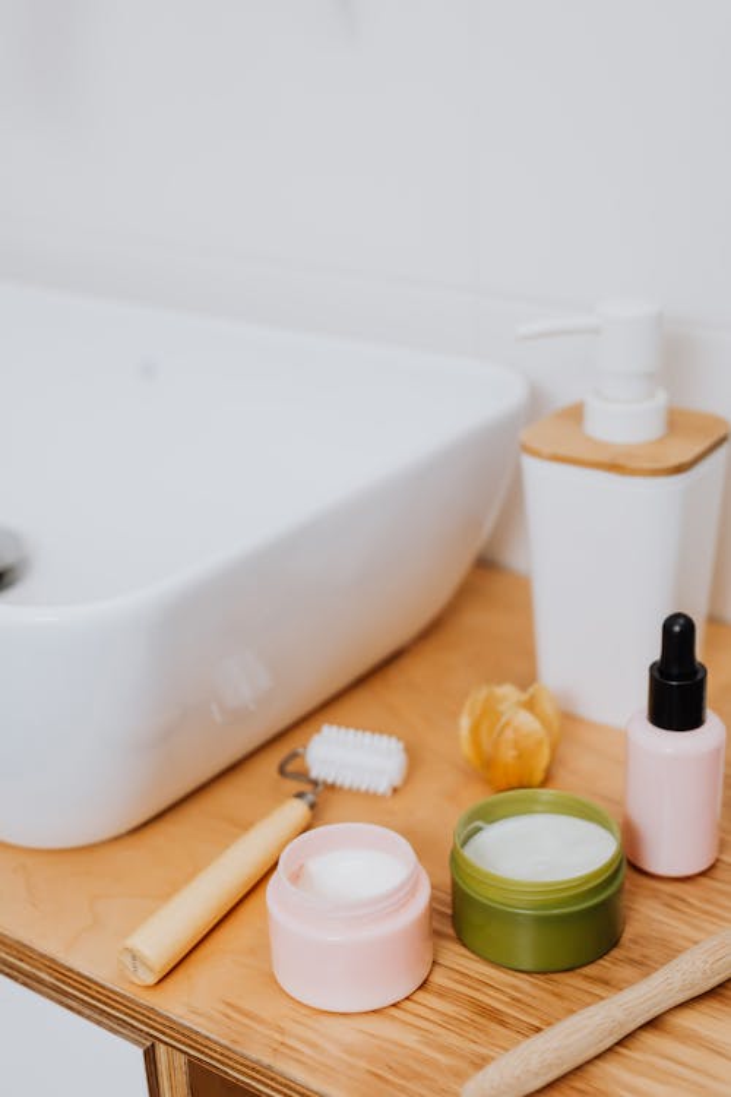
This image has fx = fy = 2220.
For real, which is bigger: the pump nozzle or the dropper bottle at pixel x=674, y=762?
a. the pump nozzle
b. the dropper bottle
b.
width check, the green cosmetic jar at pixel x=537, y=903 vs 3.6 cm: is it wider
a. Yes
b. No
a.
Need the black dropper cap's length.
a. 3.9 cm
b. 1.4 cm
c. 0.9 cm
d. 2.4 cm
a.
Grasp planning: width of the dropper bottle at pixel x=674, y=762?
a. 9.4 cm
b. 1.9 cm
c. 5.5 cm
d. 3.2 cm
d.
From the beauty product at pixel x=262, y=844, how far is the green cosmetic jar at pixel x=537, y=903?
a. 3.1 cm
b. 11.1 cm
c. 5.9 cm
b.
